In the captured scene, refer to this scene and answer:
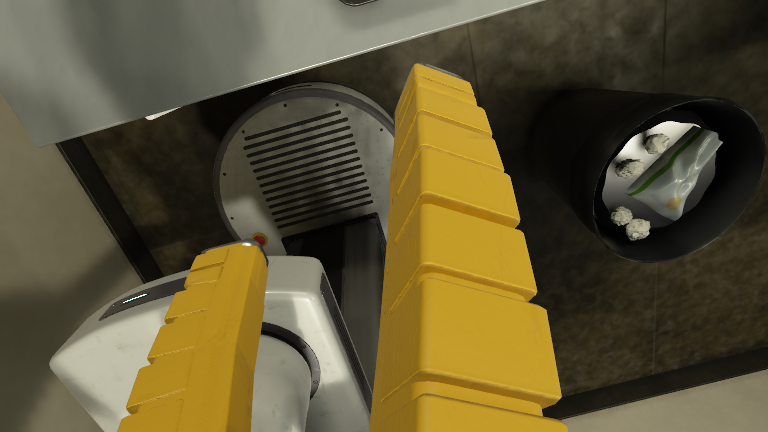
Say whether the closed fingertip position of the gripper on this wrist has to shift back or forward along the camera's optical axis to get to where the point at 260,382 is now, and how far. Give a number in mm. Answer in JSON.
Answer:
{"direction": "forward", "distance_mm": 239}

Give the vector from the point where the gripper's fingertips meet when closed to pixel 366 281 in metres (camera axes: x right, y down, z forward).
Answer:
(-0.034, 0.134, 0.734)

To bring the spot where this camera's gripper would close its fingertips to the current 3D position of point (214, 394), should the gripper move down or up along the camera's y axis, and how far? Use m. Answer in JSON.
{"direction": "down", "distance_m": 0.032}

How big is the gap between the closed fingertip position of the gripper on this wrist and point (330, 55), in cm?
30.6

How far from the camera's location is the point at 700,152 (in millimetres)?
935

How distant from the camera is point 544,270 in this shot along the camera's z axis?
1.589 metres

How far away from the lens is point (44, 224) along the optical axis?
1.056m

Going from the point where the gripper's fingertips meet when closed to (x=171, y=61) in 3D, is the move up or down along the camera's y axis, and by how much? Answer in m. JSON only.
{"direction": "up", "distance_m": 0.157}

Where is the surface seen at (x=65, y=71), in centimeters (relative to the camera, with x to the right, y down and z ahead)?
(-30.3, -13.8, 38.2)

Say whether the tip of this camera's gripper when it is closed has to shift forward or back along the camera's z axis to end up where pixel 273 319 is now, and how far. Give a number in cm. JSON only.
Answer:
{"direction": "forward", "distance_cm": 28.9}

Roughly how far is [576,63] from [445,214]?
4.703 ft

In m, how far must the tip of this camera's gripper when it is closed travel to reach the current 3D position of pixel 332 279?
0.797

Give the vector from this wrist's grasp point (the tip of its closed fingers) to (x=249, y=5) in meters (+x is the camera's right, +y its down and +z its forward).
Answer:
(-0.120, -0.203, 0.230)

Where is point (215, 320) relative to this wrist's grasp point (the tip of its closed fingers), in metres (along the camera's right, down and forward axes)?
(-0.042, 0.020, -0.031)

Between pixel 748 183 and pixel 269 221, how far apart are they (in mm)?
1229

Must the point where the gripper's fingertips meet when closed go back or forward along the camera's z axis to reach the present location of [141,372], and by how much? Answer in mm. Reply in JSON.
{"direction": "back", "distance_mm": 42}

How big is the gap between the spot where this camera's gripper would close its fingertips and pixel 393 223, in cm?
6.5

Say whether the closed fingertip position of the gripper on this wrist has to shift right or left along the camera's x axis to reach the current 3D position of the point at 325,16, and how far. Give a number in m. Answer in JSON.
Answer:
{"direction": "left", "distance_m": 0.051}

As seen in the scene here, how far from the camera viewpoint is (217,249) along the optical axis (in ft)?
0.460

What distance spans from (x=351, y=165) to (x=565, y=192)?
0.594 metres
